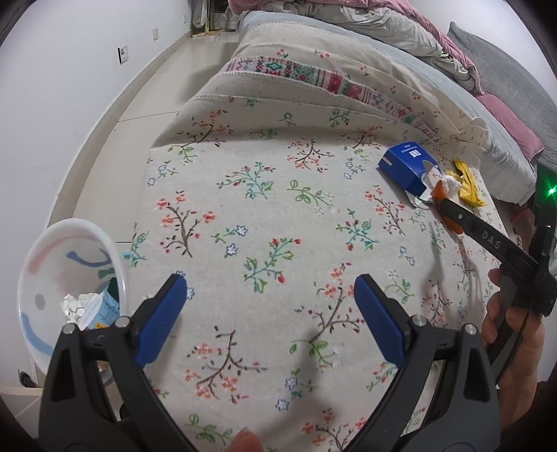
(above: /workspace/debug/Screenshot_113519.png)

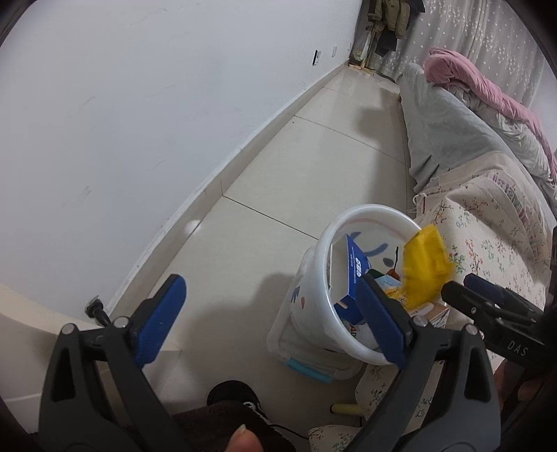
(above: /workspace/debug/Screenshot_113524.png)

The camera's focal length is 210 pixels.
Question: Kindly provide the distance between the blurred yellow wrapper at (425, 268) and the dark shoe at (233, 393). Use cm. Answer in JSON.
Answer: {"estimate_cm": 39.5}

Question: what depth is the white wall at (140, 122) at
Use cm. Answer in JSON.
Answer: {"estimate_cm": 25.7}

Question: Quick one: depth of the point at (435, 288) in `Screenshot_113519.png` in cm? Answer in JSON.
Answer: {"estimate_cm": 16.1}

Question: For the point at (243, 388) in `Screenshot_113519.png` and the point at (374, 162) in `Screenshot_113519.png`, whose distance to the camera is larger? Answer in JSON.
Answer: {"estimate": "point at (374, 162) in `Screenshot_113519.png`"}

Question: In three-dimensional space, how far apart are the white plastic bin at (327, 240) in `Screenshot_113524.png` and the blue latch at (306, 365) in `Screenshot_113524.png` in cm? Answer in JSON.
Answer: {"estimate_cm": 23.4}

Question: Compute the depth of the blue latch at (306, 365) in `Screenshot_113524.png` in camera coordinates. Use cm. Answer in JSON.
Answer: {"estimate_cm": 28.7}

